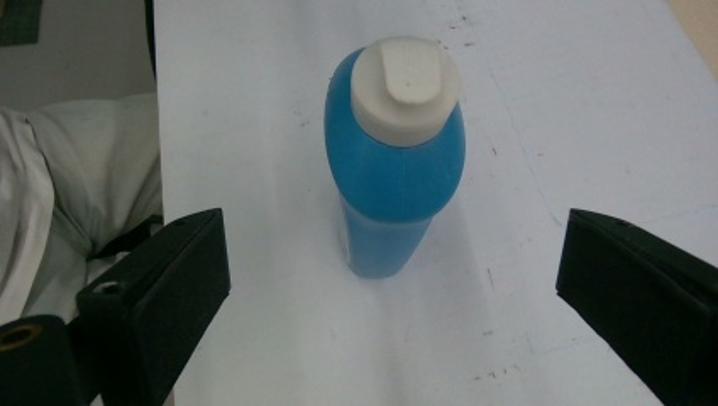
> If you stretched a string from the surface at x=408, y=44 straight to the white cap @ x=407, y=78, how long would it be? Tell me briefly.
~0.5 inches
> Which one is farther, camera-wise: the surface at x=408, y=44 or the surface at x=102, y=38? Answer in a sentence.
I'd go with the surface at x=102, y=38.
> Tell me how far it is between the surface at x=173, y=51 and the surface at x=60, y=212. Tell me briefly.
Estimated: 9.8 inches.
